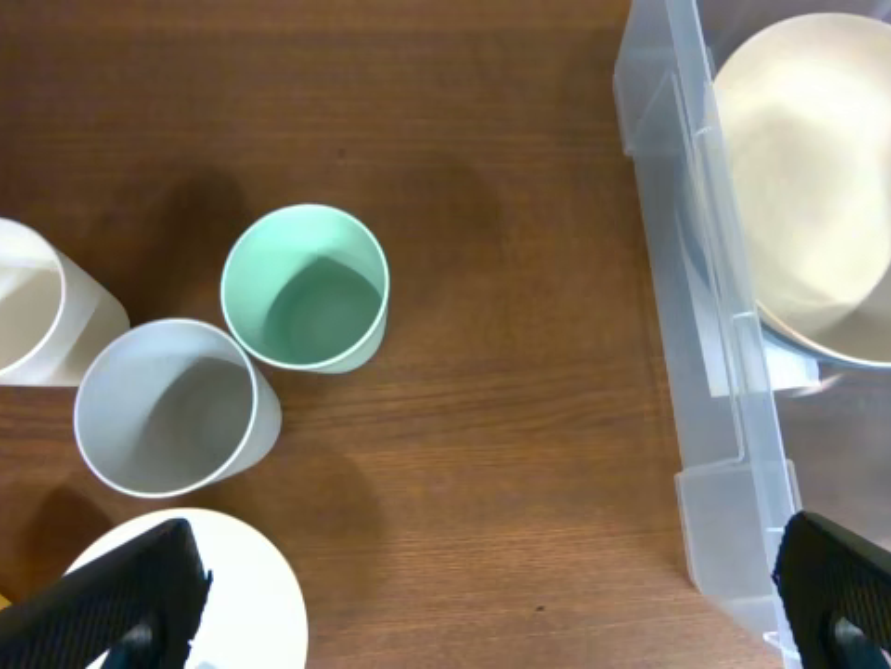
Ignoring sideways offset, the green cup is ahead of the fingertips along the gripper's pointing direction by 0.25m.
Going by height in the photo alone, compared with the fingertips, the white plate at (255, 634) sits lower.
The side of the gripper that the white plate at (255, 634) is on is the left.
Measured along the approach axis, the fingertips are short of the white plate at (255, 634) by 0.13m.
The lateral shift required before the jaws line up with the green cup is 0.11m left.
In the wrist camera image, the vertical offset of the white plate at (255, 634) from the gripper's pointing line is 0.20m down.
